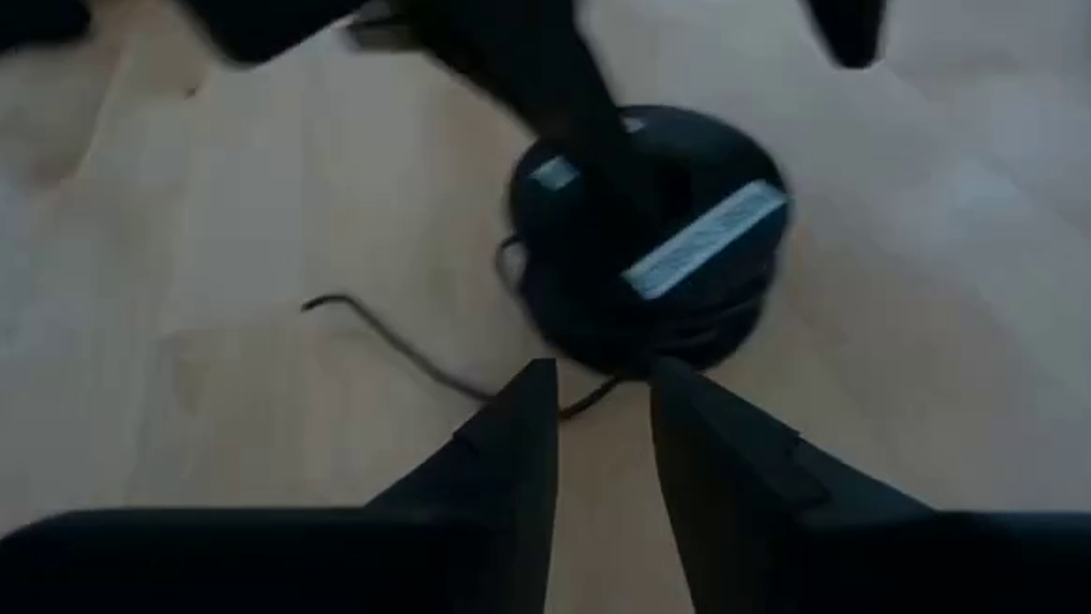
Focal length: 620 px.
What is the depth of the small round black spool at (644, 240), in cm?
14.3
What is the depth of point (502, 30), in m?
0.098
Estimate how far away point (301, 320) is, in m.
0.173
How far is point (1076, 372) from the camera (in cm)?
14.1
